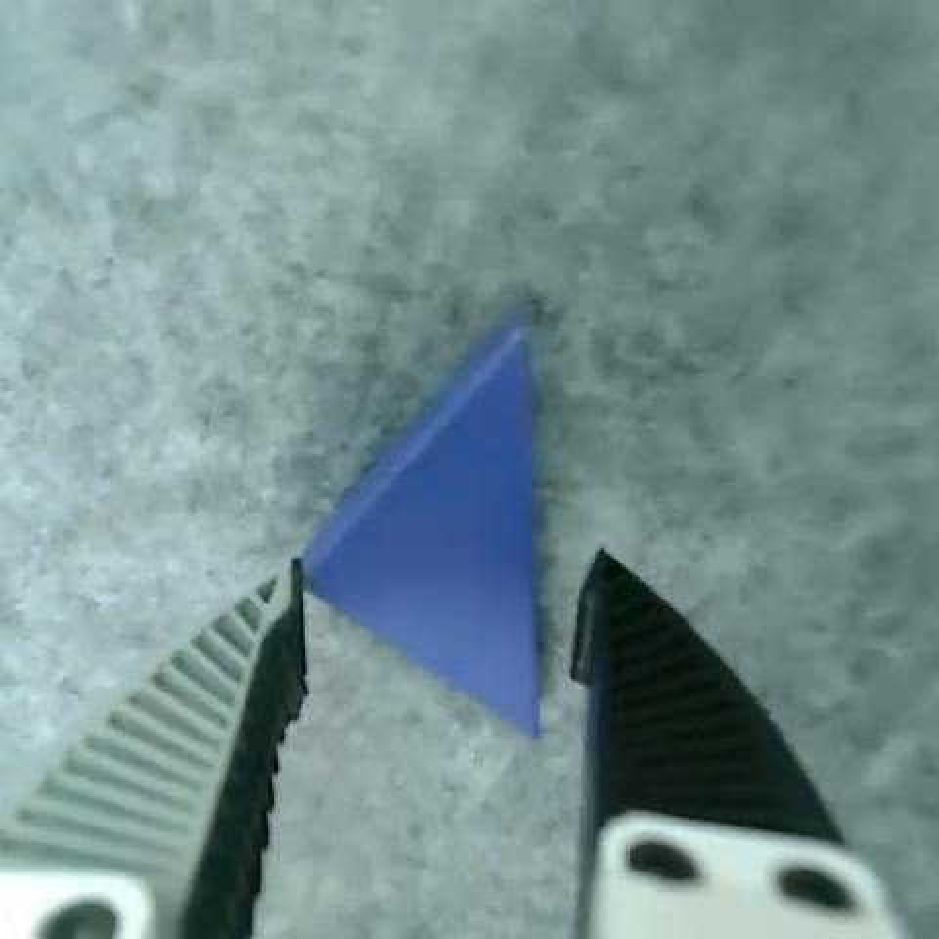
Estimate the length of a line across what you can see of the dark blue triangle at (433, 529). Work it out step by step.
Physical size ≈ 3.0 cm
Endpoints: (319, 531), (534, 528)
Size in the image = √((534 - 319)² + (531 - 528)²) = 215 px
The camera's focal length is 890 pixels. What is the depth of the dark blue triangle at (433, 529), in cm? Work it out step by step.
Distance = focal length · physical size / size in the image = 890 · 3.0 / 215 = 12.4 cm
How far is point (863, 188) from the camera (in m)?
0.114
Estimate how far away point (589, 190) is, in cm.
11.3
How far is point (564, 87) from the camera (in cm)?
10.7
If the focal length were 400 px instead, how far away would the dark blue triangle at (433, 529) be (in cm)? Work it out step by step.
Distance = focal length · physical size / size in the image = 400 · 3.0 / 215 = 5.6 cm
